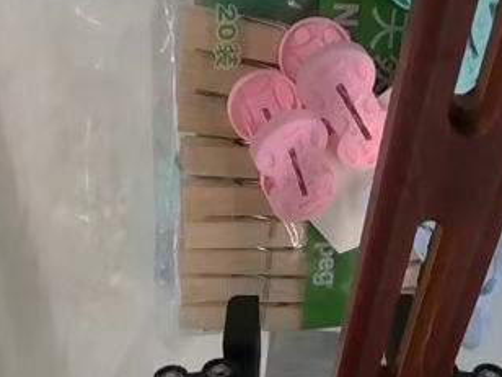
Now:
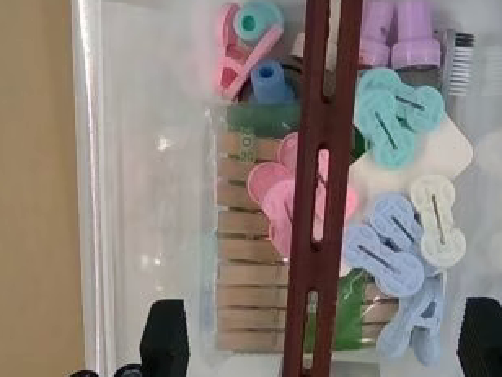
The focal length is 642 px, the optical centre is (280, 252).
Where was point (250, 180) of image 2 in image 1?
[232, 98]
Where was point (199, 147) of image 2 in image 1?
[147, 29]
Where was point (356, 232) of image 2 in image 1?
hidden
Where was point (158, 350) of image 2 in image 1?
on the gripper
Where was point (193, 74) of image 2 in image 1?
out of view
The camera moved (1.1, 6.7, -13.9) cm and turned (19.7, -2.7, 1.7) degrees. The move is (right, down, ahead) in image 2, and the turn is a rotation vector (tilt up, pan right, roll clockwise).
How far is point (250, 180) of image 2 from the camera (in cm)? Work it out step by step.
Match in image 1: (232, 98)
Lens distortion: small
With the camera's turn undone = (232, 98) rotated by (-19.7, 2.7, -1.7) degrees = (262, 323)
Parallax in y = 323 − 180 = 143 px
Pixels from centre = 323 − 252 = 71 px
Depth = (focal length × move down − pixels from centre × move ahead) ÷ parallax = (642 × 6.7 − 71 × (-13.9)) ÷ 143 = (4301.4 − (-986.9)) ÷ 143 = 5288.3 ÷ 143 = 37.0 cm
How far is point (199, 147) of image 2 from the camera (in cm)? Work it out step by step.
Match in image 1: (147, 29)
Lens distortion: small
With the camera's turn undone = (147, 29) rotated by (-19.7, 2.7, -1.7) degrees = (182, 262)
Parallax in y = 262 − 147 = 115 px
Pixels from centre = 262 − 252 = 10 px
Depth = (focal length × move down − pixels from centre × move ahead) ÷ parallax = (642 × 6.7 − 10 × (-13.9)) ÷ 115 = (4301.4 − (-139)) ÷ 115 = 4440.4 ÷ 115 = 38.6 cm
